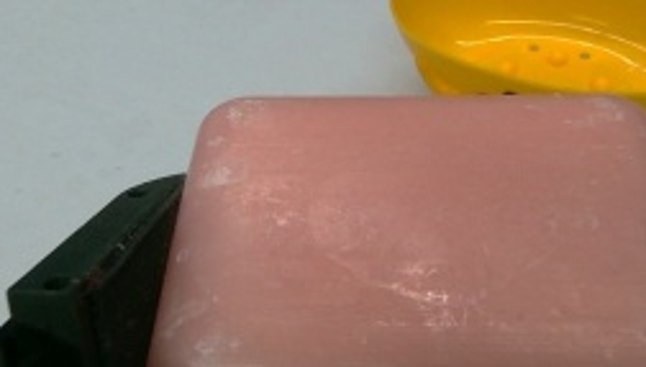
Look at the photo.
Is the yellow dish @ (x=583, y=32) set back farther from the camera than the pink soap bar @ (x=437, y=273)?
A. No B. Yes
B.
The spot at pixel (x=375, y=352) or the spot at pixel (x=155, y=29), which one's closer?
A. the spot at pixel (x=155, y=29) B. the spot at pixel (x=375, y=352)
B.
I'm trying to figure out if the spot at pixel (x=360, y=296) or the spot at pixel (x=91, y=188) is closer to the camera. Which?
A. the spot at pixel (x=360, y=296) B. the spot at pixel (x=91, y=188)
A.
Work out whether the spot at pixel (x=37, y=204) or the spot at pixel (x=116, y=278) is the more distant one.
A. the spot at pixel (x=37, y=204) B. the spot at pixel (x=116, y=278)
A.
Work out how far the spot at pixel (x=108, y=324) is from the camera's viewpoint.
A. 0.021 metres B. 0.039 metres C. 0.071 metres D. 0.130 metres
C.
